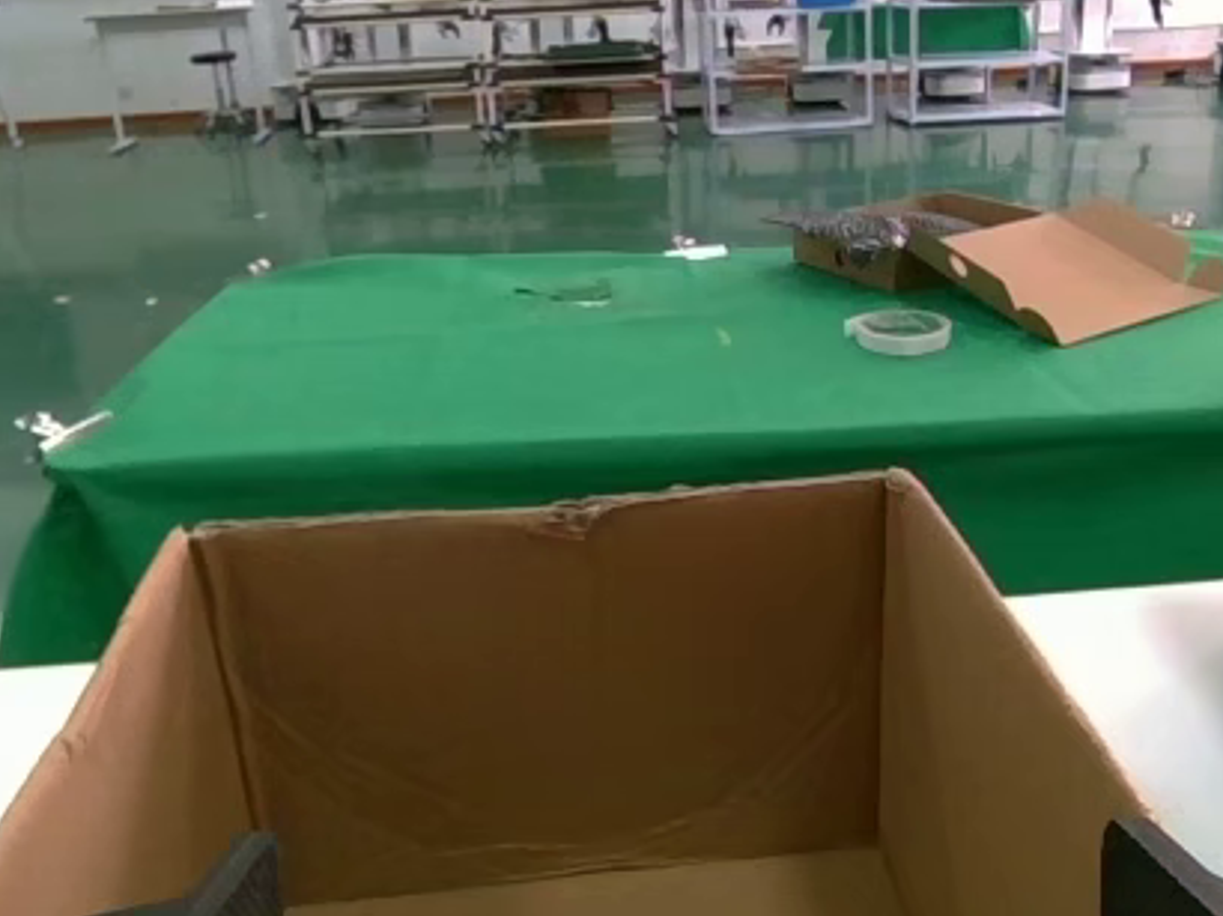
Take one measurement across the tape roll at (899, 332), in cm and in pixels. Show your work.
Physical size ~ 9.4 cm
Edges: (845, 332), (950, 332)
Size in the image = 950 - 845 = 105 px
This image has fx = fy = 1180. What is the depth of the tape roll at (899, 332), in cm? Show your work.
Distance from the camera = focal length * physical size / size in the image = 1180 * 9.4 / 105 = 105.6 cm
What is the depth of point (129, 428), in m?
0.94
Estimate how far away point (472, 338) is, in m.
1.13
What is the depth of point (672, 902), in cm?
42.5
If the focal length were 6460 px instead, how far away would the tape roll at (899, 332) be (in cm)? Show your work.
Distance from the camera = focal length * physical size / size in the image = 6460 * 9.4 / 105 = 578.3 cm
